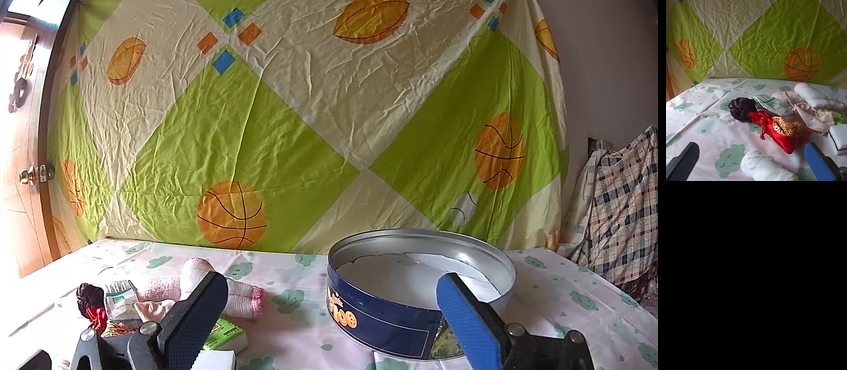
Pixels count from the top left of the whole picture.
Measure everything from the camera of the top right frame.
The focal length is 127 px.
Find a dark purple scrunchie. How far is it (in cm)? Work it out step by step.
Pixel: (742, 108)
Opposite edges: (729, 109), (757, 109)
Apparent span = 757 - 729 = 28 px
Real span ~ 6.1 cm
Distance from the camera = focal length * real span / apparent span = 127 * 6.1 / 28 = 27.7 cm
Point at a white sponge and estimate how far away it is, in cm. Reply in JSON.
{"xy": [845, 138], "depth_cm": 17.2}
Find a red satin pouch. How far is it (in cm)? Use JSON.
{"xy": [780, 131], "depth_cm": 19.6}
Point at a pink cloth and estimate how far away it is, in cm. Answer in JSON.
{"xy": [815, 117], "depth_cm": 22.9}
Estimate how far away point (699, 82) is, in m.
0.657
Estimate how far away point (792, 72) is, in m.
0.468
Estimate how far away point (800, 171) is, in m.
0.160
